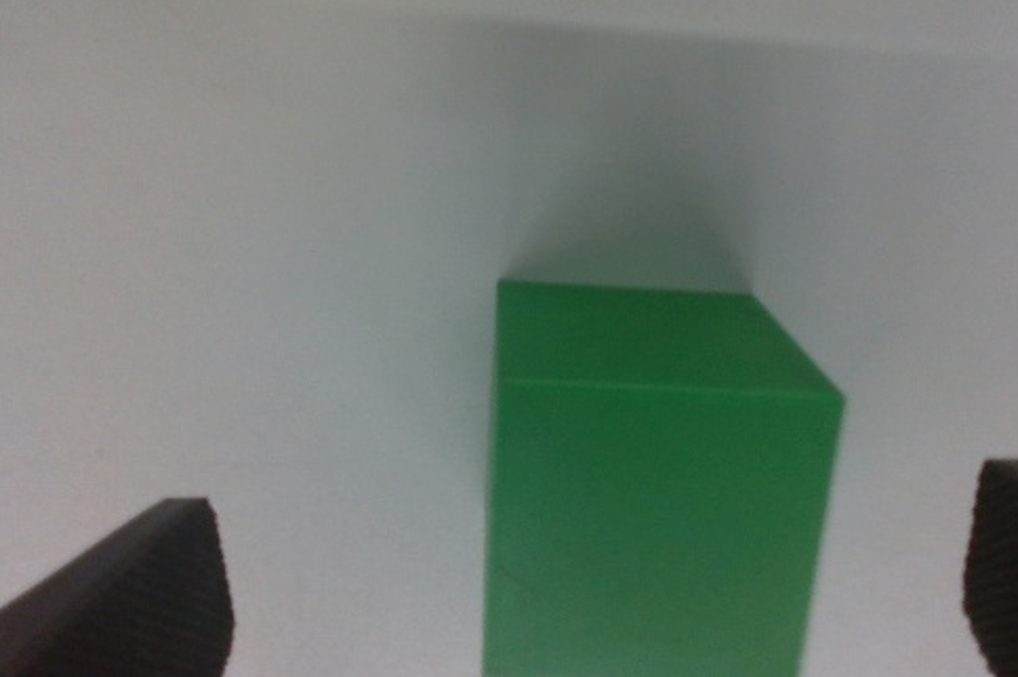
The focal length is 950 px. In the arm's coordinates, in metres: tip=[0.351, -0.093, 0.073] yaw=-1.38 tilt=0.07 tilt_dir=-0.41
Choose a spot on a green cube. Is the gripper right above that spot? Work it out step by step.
Green cube: pixel (653, 484)
Going straight down, the gripper lands at: (581, 476)
Offset right in the image ≈ 0.010 m
Offset up in the image ≈ -0.003 m
Image right, in the arm's axes = (cos(yaw), sin(yaw)) = (cos(-1.38), sin(-1.38)) = (0.190, -0.982)
Image up, in the arm's axes = (-sin(yaw), cos(yaw)) = (0.982, 0.190)
Move = offset right · image right + offset up · image up = 0.010 · (0.190, -0.982) + (-0.003) · (0.982, 0.190) = (-0.001, -0.010) m
New position = tip + move = (0.351, -0.093) + (-0.001, -0.010) = (0.350, -0.103) m
Length of the move = √((-0.001)² + (-0.010)²) = 0.010 m
Lined up (within 0.02 m)? 0.010 < 0.02, so yes
